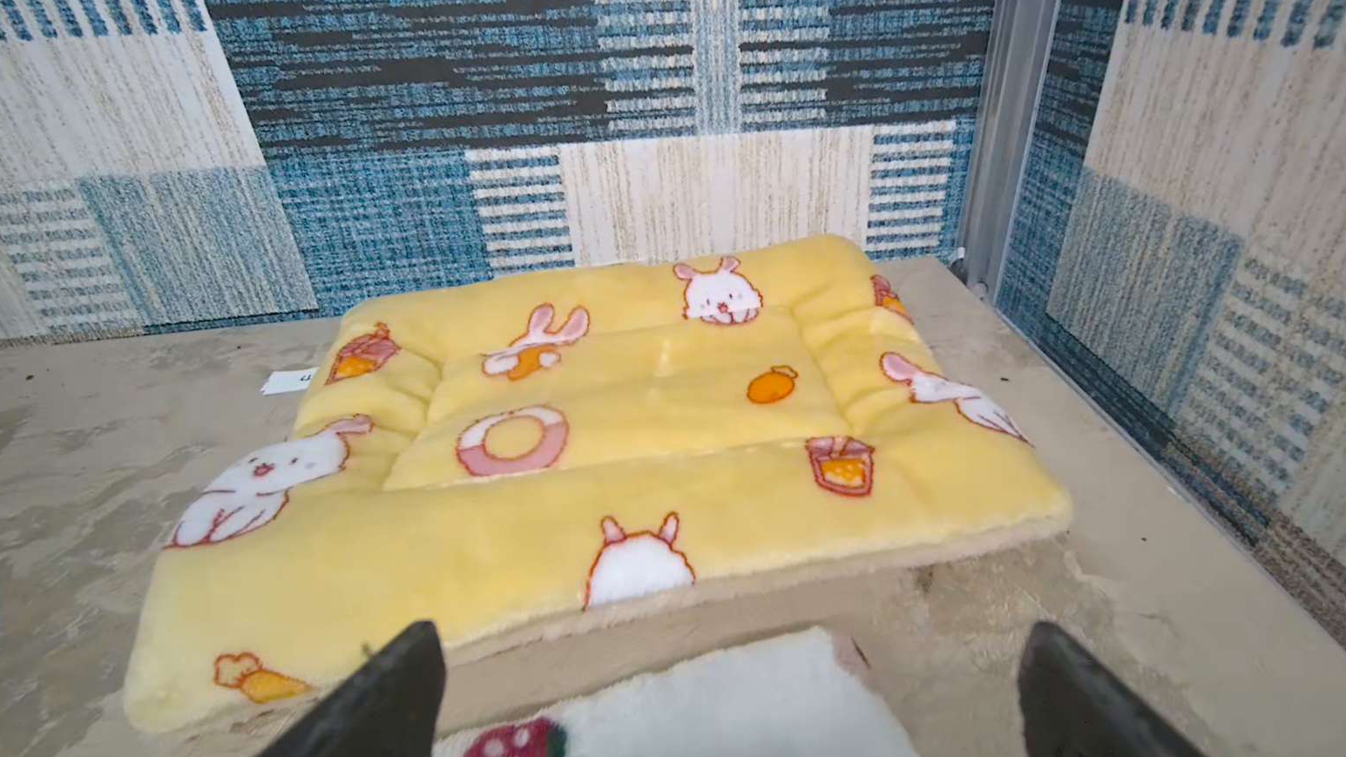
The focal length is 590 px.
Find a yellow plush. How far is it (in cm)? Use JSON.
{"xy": [565, 442], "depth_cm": 27.7}
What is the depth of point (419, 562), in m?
0.221
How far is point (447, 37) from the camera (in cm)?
41.6
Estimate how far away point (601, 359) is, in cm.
34.9
